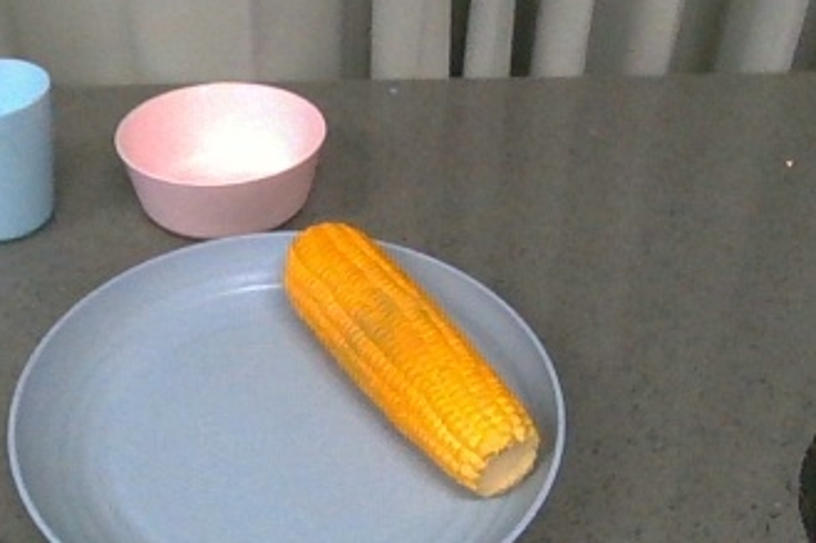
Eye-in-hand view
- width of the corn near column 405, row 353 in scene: 4.7cm.
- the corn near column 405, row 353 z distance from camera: 40.6cm.
